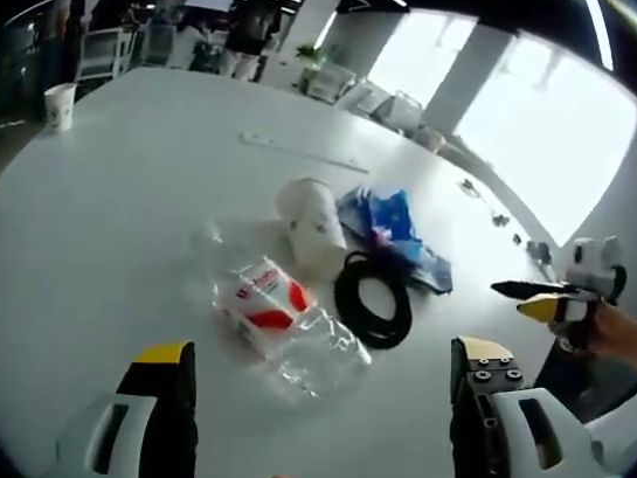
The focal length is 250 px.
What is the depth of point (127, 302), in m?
0.158
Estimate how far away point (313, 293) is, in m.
0.250
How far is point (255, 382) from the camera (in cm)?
16.4
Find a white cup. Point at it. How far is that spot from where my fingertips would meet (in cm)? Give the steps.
Where the fingertips would meet: at (311, 334), depth: about 12.4 cm
White cup: at (306, 202), depth: about 25.2 cm
Forward = object depth - fingertip depth = 25.2 - 12.4 = 12.8 cm
Right of the fingertips: about -0.7 cm
Down from the fingertips: about -8.7 cm
Distance = sqrt(forward^2 + right^2 + down^2) = sqrt(12.8^2 + (-0.7)^2 + (-8.7)^2) = 15.5 cm
